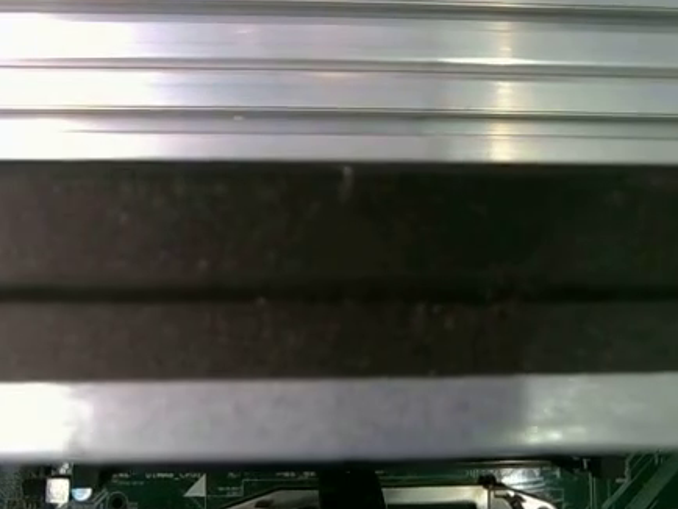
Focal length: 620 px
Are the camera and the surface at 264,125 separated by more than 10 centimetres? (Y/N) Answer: Y
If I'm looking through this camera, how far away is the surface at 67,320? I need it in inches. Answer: 1.5 inches
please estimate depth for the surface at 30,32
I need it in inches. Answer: 8.1 inches
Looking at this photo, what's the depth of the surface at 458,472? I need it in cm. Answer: 18.5 centimetres
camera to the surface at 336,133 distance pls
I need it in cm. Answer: 21.4 centimetres
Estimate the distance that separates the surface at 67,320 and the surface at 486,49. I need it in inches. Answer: 8.3 inches
